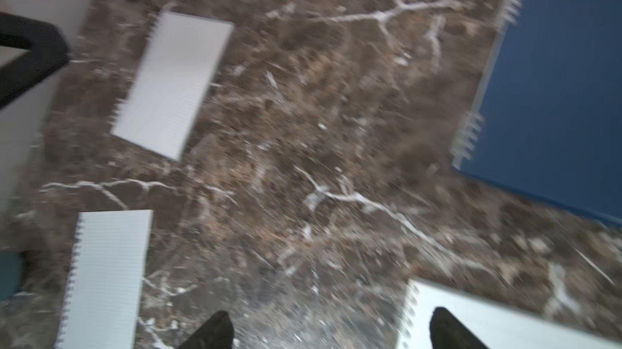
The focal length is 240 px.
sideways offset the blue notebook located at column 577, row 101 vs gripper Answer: 0.22 m right
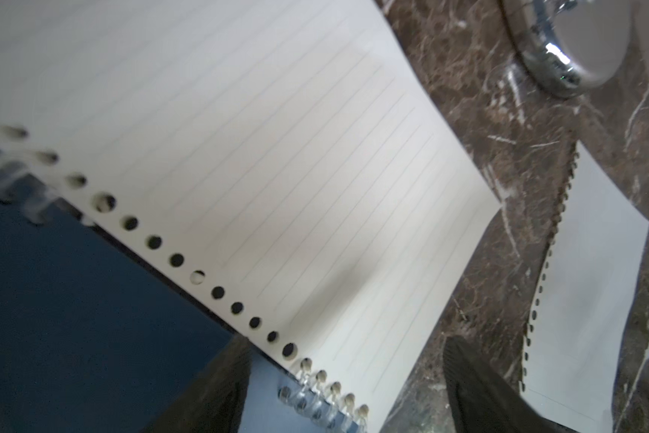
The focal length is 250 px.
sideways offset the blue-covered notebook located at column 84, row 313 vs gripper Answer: 0.09 m left
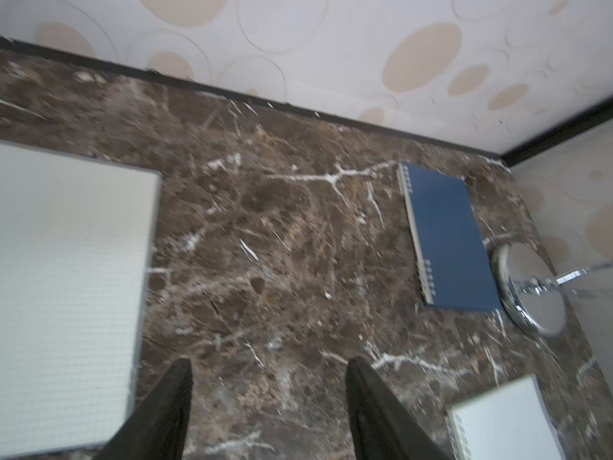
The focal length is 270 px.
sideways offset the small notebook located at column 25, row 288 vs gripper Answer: 0.19 m left
